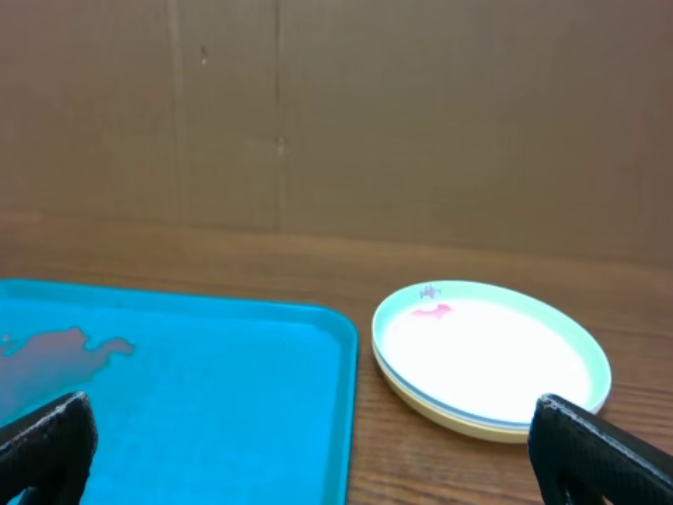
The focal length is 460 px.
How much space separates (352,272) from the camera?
1.775 ft

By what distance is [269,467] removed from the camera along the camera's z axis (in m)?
0.29

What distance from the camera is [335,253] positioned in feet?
1.93

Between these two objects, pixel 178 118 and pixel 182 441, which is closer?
pixel 182 441

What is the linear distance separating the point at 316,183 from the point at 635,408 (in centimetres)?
41.4

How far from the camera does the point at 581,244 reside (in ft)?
1.94

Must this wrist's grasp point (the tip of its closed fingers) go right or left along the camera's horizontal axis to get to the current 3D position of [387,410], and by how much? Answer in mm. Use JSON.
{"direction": "right", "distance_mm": 44}

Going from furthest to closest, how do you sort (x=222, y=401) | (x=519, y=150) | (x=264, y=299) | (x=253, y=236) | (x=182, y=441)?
(x=253, y=236) > (x=519, y=150) > (x=264, y=299) > (x=222, y=401) > (x=182, y=441)

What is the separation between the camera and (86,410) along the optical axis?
90 mm

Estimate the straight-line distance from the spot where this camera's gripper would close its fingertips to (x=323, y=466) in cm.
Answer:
22.6

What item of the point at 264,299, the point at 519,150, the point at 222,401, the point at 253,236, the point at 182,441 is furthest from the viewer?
the point at 253,236

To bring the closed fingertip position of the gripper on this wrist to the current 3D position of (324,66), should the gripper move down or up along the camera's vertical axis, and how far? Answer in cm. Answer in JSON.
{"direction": "up", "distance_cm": 25.8}

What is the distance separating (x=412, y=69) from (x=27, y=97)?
1.740ft

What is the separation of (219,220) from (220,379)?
33.0 centimetres

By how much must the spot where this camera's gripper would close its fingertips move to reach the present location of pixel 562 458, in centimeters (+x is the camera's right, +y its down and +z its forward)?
(4.7, 0.3, -0.9)

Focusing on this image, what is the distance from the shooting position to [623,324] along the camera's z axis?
0.46 metres

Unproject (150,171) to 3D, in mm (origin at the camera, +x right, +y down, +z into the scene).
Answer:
(-265, -115, 632)

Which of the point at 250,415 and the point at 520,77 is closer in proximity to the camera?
the point at 250,415

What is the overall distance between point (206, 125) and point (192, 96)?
0.04 meters

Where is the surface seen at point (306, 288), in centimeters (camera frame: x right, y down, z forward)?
(-3.4, 4.0, 50.7)

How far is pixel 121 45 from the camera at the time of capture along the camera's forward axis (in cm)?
56.6

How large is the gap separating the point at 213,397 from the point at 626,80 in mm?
533

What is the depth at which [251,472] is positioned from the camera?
28.7cm

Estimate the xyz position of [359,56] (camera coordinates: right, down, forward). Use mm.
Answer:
(26, -230, 536)

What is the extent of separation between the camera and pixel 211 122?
23.31 inches

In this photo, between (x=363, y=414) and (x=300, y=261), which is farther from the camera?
(x=300, y=261)

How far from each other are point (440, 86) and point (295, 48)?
17.9 centimetres
